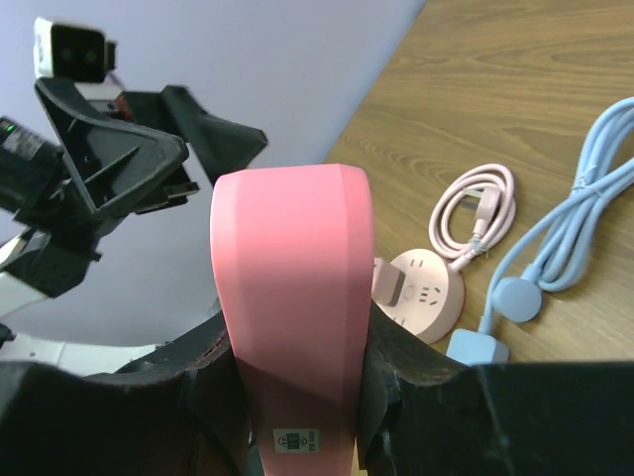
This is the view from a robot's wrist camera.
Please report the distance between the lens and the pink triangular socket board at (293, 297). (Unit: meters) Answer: 0.078 m
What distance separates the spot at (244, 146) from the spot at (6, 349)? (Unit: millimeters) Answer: 438 mm
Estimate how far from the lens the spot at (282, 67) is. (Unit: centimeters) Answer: 73.1 cm
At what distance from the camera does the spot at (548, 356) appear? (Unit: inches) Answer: 12.1 in
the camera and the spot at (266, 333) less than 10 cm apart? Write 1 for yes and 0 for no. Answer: 1
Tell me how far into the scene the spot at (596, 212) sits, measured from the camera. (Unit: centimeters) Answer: 30.4 cm
